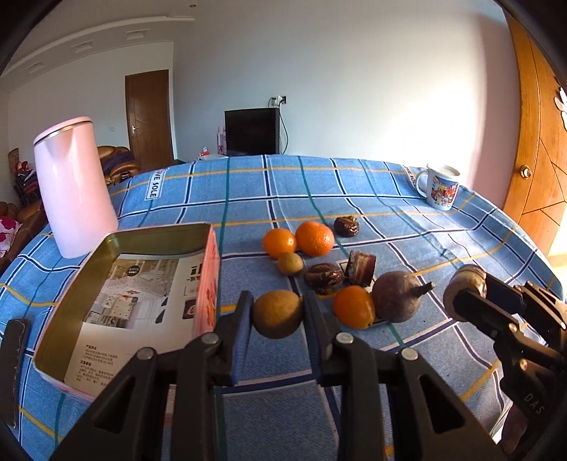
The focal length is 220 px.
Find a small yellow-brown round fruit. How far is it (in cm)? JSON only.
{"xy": [277, 314], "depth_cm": 10.3}
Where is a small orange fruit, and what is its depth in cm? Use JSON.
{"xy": [353, 307], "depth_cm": 16.6}
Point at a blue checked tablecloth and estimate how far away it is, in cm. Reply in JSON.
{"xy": [248, 198], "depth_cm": 38.8}
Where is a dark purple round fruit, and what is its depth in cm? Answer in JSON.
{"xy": [399, 296], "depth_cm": 15.4}
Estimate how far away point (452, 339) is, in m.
0.145
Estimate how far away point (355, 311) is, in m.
0.164
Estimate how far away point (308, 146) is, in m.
1.550
